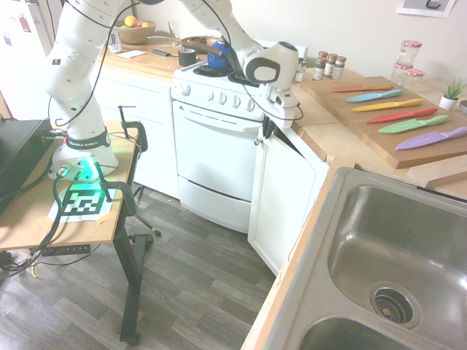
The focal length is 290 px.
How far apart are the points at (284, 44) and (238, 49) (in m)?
0.158
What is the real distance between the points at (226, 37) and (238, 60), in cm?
8.4
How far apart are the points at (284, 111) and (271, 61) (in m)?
0.164
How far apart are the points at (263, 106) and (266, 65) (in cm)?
20.7
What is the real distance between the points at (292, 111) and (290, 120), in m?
0.033
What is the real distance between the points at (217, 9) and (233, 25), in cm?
15.2
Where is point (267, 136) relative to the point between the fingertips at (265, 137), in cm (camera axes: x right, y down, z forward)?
0.4, -0.1, -1.5
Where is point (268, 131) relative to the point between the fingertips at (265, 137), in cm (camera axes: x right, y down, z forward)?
0.4, -1.7, -3.8
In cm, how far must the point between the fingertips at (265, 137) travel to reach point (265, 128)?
4.5
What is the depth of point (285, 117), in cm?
95.7
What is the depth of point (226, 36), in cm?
90.8
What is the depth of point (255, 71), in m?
0.879
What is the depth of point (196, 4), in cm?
73.3
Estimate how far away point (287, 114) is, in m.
0.954
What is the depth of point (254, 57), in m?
0.875
